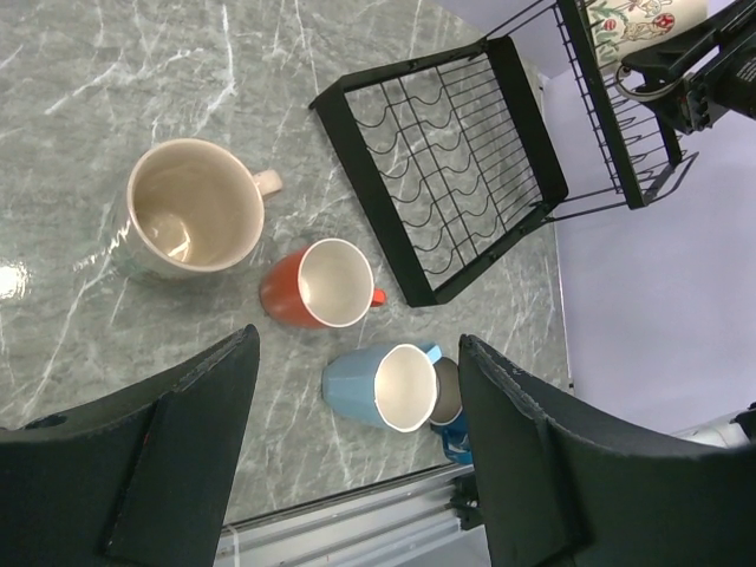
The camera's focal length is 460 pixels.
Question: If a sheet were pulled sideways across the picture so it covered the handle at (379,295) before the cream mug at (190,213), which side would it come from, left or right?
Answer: Right.

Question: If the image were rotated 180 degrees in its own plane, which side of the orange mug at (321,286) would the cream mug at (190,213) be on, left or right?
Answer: Right.

